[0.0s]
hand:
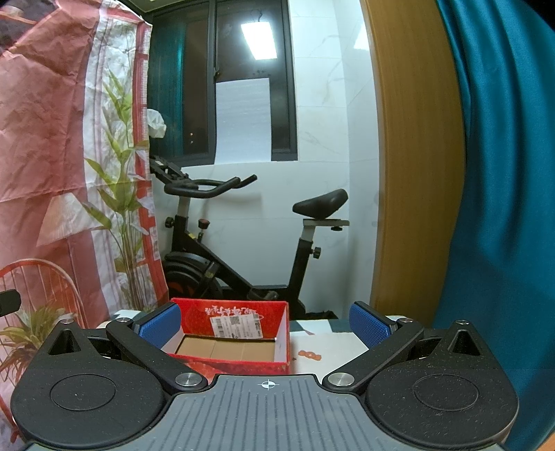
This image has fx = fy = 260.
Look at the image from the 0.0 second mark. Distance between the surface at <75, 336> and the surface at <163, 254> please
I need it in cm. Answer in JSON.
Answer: {"estimate_cm": 128.5}
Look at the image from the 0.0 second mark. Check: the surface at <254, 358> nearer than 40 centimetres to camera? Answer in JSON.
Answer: {"estimate": false}
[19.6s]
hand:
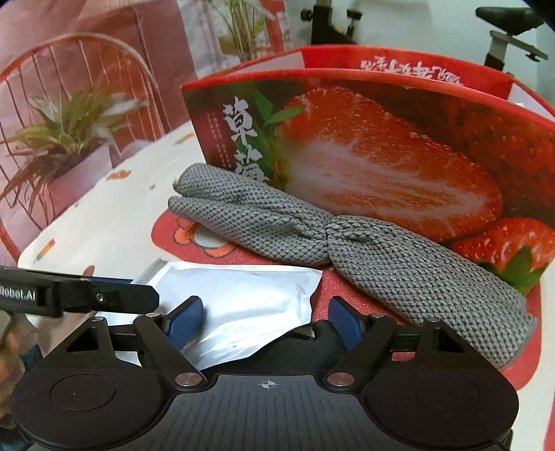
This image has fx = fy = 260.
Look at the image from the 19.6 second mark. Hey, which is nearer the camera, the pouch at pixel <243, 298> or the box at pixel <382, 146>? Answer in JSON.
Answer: {"estimate": "box"}
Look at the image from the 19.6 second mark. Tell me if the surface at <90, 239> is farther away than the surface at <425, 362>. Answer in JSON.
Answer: {"estimate": true}
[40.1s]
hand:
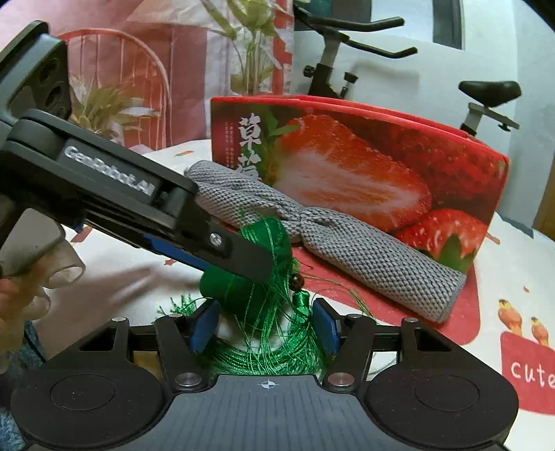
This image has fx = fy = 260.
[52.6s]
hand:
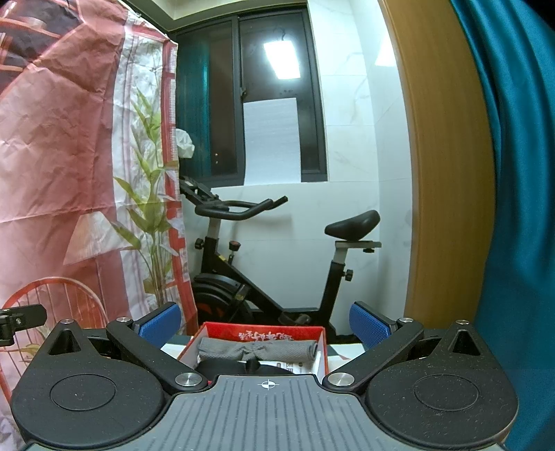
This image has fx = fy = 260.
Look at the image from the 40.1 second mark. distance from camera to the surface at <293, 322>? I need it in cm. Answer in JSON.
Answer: {"estimate_cm": 14.9}
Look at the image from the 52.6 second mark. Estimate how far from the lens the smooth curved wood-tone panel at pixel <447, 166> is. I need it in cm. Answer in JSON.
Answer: {"estimate_cm": 62.8}
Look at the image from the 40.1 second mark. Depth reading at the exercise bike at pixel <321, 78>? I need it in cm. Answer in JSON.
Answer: {"estimate_cm": 84.7}
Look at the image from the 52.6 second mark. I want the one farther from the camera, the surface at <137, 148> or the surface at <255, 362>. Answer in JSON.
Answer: {"estimate": "surface at <137, 148>"}
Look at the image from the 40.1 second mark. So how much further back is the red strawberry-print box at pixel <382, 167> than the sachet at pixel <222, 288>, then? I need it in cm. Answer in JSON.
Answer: {"estimate_cm": 3.6}
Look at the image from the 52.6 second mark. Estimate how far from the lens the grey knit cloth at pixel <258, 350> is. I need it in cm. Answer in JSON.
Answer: {"estimate_cm": 58.3}
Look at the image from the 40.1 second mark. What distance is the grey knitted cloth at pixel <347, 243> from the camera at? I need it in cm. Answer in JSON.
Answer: {"estimate_cm": 20.3}
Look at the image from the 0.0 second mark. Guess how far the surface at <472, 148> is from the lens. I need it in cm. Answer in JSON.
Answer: {"estimate_cm": 39.6}
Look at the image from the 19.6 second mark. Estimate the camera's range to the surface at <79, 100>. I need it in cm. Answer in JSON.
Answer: {"estimate_cm": 31.6}
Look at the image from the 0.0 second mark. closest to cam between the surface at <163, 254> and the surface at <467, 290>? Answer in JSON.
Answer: {"estimate": "surface at <467, 290>"}
